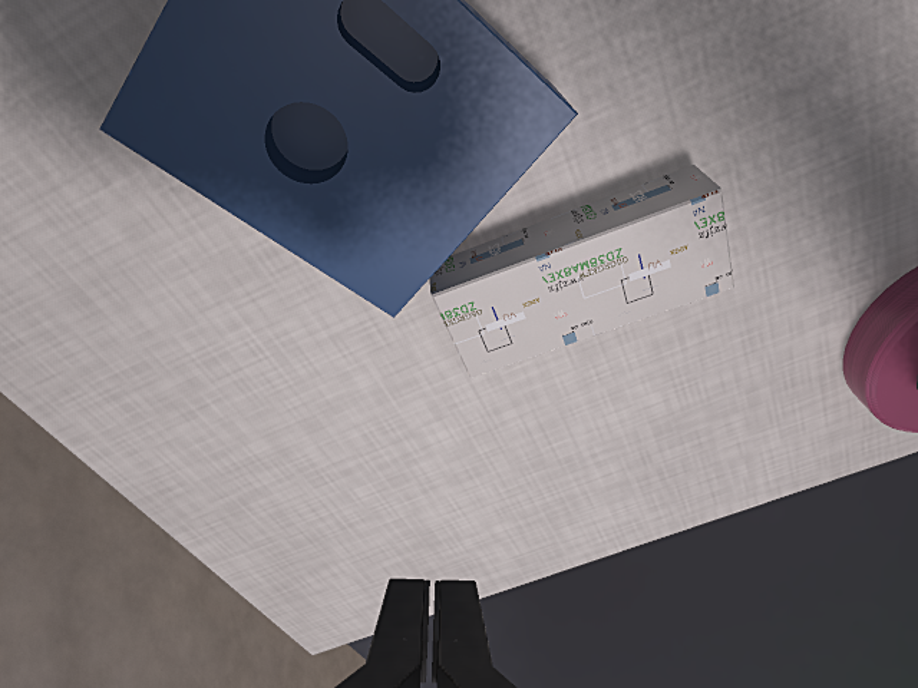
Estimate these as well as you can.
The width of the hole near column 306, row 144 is 2 cm.
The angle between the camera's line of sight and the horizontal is 55 deg.
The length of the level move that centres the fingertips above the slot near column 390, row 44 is 8 cm.
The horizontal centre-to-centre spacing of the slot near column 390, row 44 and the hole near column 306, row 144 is 4 cm.
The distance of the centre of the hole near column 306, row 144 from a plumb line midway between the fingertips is 6 cm.
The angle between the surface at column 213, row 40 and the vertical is 90 deg.
